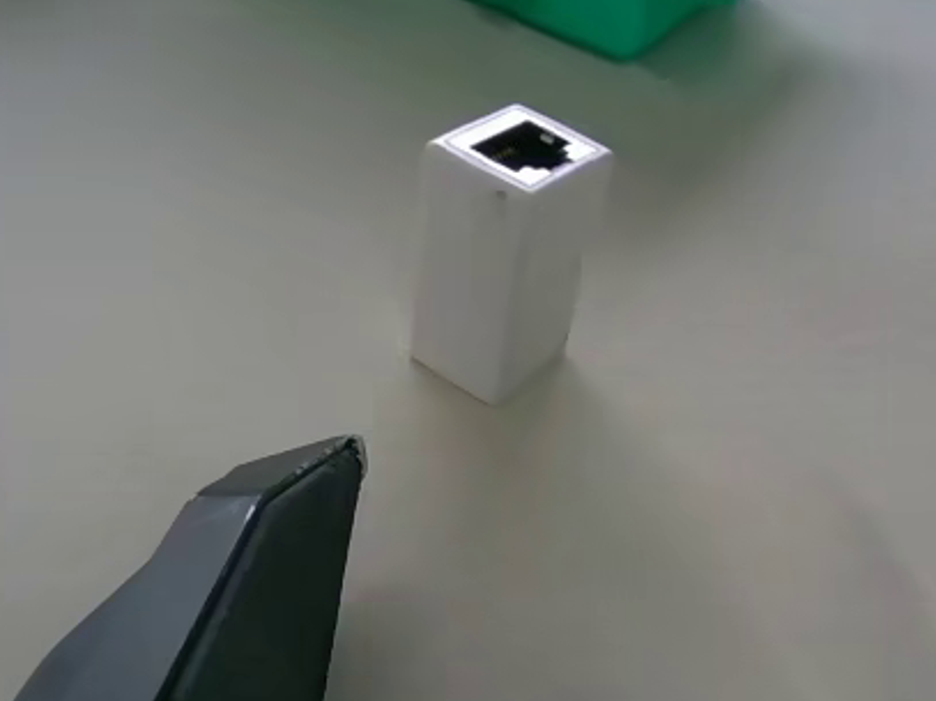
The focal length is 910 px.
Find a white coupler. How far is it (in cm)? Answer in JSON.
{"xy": [507, 249], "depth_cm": 11.5}
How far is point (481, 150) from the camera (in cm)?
11.4
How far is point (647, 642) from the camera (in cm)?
10.8
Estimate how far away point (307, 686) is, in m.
0.086
